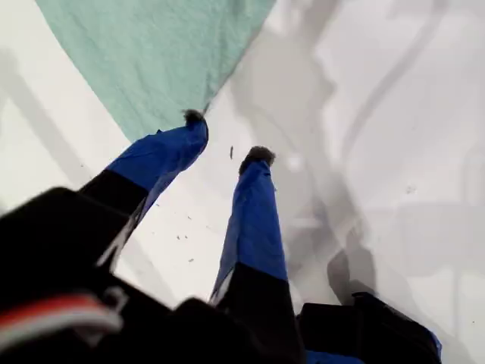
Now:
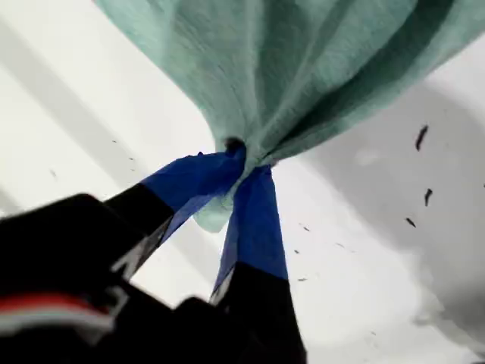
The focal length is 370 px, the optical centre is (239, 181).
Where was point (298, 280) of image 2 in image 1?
[186, 259]
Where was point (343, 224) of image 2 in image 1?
[207, 206]
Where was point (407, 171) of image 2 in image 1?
[231, 164]
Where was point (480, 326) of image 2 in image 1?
[294, 277]
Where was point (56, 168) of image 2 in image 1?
[27, 184]
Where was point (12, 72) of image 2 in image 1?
[12, 114]
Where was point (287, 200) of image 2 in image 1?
[174, 192]
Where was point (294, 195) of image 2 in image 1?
[177, 187]
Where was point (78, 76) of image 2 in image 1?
[53, 115]
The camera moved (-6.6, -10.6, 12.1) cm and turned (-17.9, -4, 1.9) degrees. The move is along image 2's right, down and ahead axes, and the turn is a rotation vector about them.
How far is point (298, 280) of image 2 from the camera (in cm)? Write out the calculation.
Same point in image 1: (186, 259)
Lens distortion: small
With the camera's turn undone = (186, 259) rotated by (17.9, 4, -1.9) degrees = (214, 143)
Disparity in y = 143 - 280 = -137 px
Pixels from centre = 143 - 181 = -38 px
Depth = (focal length · move down - pixels from centre · move ahead) / disparity = (370 · (-10.6) - (-38) · 12.1) / (-137) = (-3922 - (-459.8)) / (-137) = -3462.2 / (-137) = 25.3 cm
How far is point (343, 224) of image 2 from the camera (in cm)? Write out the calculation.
Same point in image 1: (207, 206)
Lens distortion: small
With the camera's turn undone = (207, 206) rotated by (17.9, 4, -1.9) degrees = (231, 89)
Disparity in y = 89 - 224 = -135 px
Pixels from centre = 89 - 181 = -92 px
Depth = (focal length · move down - pixels from centre · move ahead) / disparity = (370 · (-10.6) - (-92) · 12.1) / (-135) = (-3922 - (-1113.2)) / (-135) = -2808.8 / (-135) = 20.8 cm
